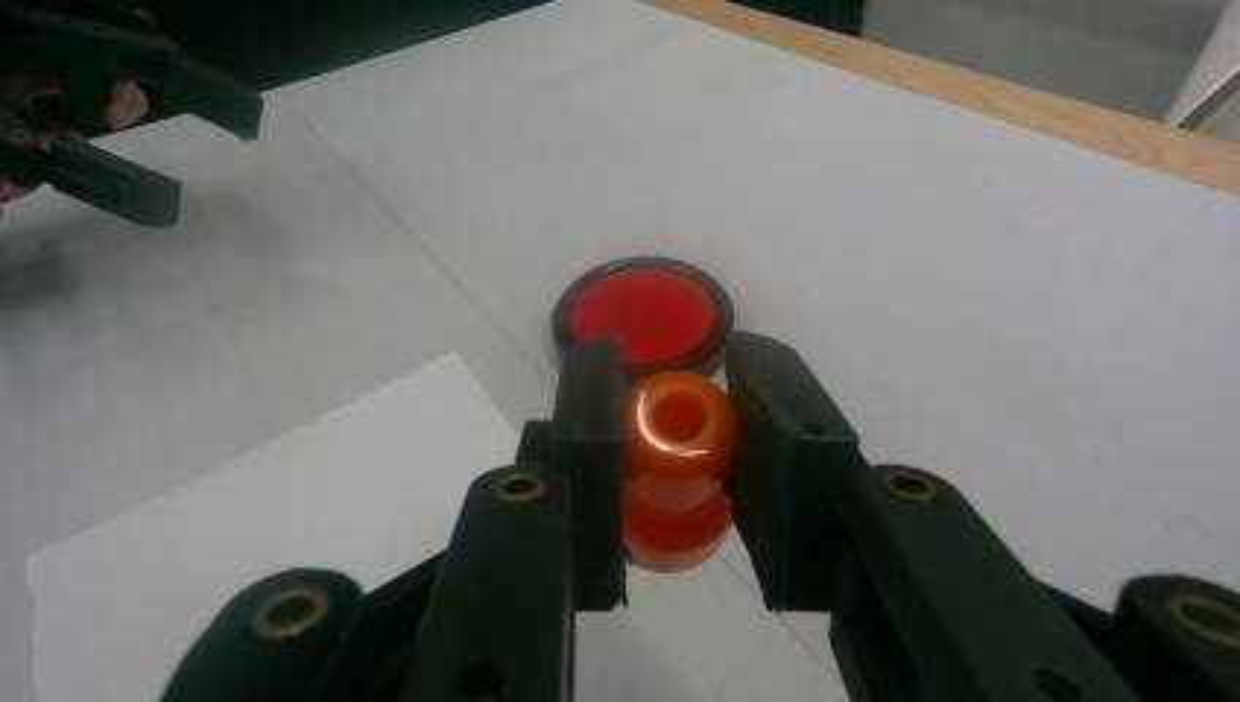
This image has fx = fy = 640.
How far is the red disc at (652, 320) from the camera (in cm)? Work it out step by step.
Real size ~ 6.7 cm
Edge pixels: (554, 320), (732, 320)
Size in the image = 732 - 554 = 178 px
Distance = focal length * real size / size in the image = 640 * 6.7 / 178 = 24.1 cm
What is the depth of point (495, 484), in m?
0.069
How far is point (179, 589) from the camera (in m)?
0.190
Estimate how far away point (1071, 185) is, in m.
0.303
